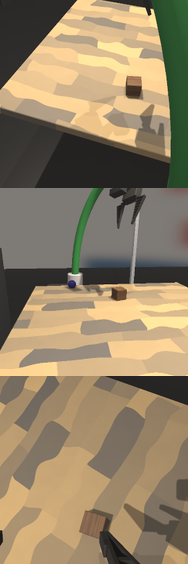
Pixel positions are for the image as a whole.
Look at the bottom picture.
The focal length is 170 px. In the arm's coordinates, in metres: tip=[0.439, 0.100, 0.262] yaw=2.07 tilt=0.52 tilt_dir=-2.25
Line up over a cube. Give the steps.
Cube: at (92, 524)
Spot straight below the gripper: (88, 524)
Error right in the picture ≈ 0.008 m
Error up in the picture ≈ 0.000 m
Picture right, in the arm's axes = (cos(yaw), sin(yaw)) = (cos(2.07), sin(2.07)) = (-0.479, 0.878)
Picture up, in the arm's axes = (-sin(yaw), cos(yaw)) = (-0.878, -0.479)
Move = error right · picture right + error up · picture up = 0.008 · (-0.479, 0.878) + 0.000 · (-0.878, -0.479) = (-0.004, 0.007) m
Target = tip + move = (0.439, 0.100) + (-0.004, 0.007) = (0.435, 0.107) m
Length of the move = √((-0.004)² + 0.007²) = 0.008 m
Lined up already (within 0.02 m)? 0.008 < 0.02, so yes
